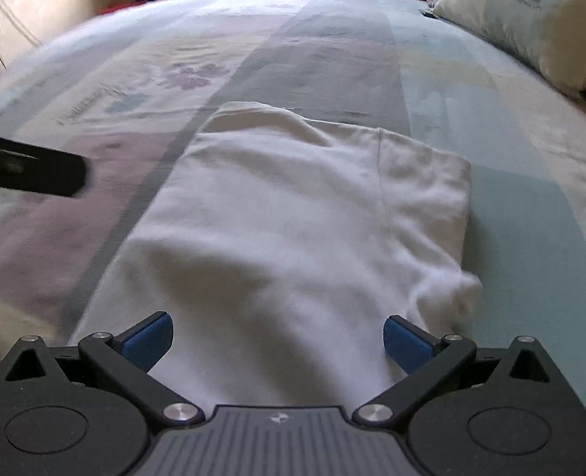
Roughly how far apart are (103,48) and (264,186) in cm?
80.0

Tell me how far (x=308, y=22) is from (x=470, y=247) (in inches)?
26.16

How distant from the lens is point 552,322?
18.0cm

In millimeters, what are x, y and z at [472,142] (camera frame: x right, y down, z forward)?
(203, -106, 323)

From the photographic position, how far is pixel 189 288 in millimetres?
180

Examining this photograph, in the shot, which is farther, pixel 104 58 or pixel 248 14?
pixel 248 14

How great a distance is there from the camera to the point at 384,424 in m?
0.054

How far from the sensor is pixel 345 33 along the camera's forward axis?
58.4 centimetres

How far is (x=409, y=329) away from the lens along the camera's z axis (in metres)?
0.115

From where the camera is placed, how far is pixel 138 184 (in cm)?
28.2

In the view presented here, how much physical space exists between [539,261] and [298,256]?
0.658ft

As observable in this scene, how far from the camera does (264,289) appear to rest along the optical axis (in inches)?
6.95

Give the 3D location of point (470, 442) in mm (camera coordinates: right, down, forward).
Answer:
(31, 35, 43)

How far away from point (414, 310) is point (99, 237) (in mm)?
238

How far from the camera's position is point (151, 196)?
270 mm

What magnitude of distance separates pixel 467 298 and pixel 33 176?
21.7 centimetres

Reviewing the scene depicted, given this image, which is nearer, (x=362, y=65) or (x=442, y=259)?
(x=442, y=259)

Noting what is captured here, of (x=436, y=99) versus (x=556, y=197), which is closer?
(x=556, y=197)

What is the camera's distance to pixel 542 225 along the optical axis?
24.1 centimetres

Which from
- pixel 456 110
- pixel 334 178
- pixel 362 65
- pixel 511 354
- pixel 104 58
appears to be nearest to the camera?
pixel 511 354

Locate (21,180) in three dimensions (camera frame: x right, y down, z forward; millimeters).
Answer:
(-101, -22, 92)

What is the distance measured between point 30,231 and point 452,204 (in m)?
0.369

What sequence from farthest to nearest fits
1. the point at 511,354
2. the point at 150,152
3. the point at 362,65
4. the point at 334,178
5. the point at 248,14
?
the point at 248,14 > the point at 362,65 > the point at 150,152 > the point at 334,178 > the point at 511,354
